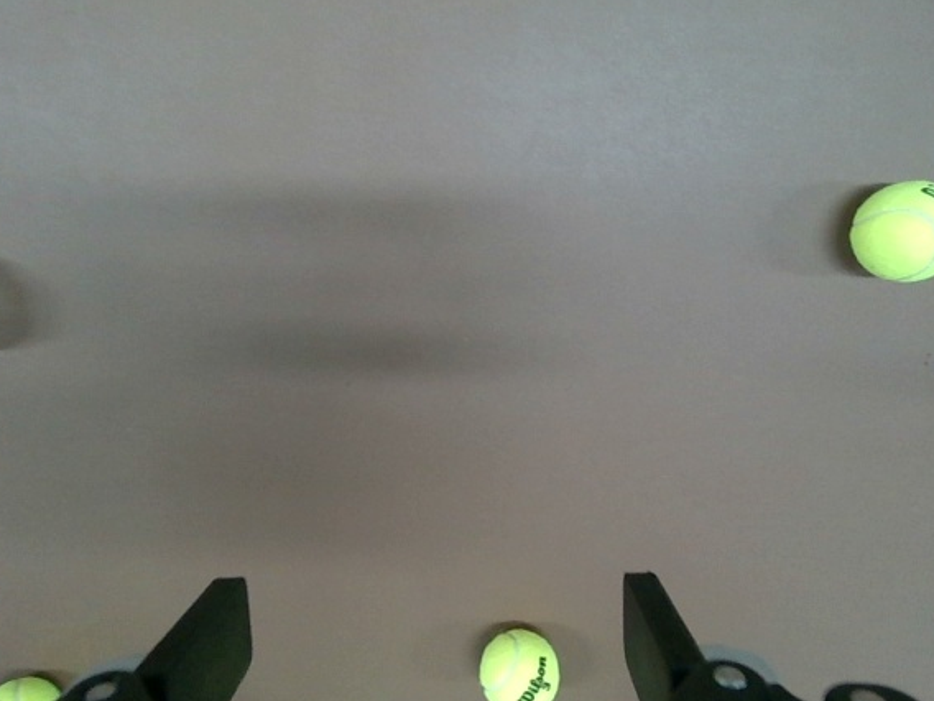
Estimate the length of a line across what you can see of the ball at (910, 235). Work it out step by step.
True size ≈ 6.4 cm
Edge pixels: (910, 181), (910, 282)
Size in the image = 282 - 181 = 101 px
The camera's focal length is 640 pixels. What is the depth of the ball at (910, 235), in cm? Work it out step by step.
Distance from the camera = focal length × true size / size in the image = 640 × 6.4 / 101 = 40.6 cm
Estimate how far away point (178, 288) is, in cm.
48.7
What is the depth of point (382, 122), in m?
0.444
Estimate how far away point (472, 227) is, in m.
0.463
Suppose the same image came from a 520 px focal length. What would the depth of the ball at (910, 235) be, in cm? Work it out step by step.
Distance from the camera = focal length × true size / size in the image = 520 × 6.4 / 101 = 33.0 cm
